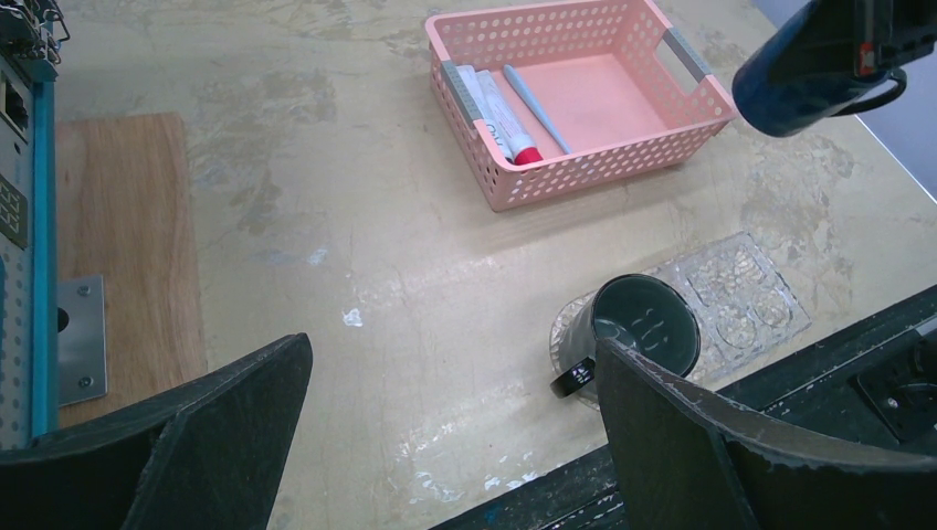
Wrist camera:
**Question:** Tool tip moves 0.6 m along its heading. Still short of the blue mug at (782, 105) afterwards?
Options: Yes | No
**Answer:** No

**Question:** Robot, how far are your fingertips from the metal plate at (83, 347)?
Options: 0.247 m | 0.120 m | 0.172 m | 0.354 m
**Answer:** 0.354 m

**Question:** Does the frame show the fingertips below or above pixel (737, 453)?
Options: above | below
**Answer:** above

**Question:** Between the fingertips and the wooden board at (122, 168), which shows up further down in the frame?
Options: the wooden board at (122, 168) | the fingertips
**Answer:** the fingertips

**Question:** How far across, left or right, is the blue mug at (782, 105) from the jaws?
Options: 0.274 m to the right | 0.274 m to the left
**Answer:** 0.274 m to the right

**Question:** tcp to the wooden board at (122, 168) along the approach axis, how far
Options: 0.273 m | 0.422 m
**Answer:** 0.273 m

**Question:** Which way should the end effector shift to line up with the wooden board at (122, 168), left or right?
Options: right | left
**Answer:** left

